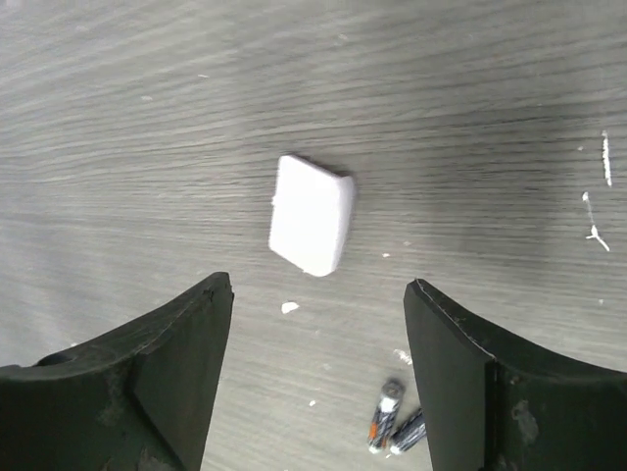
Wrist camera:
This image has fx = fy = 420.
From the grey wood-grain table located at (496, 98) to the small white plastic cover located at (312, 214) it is 3.4 in.
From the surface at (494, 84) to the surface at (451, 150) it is 1.0 in.
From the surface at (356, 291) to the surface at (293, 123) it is 3.1 in.
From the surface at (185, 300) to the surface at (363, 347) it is 4.5 in.
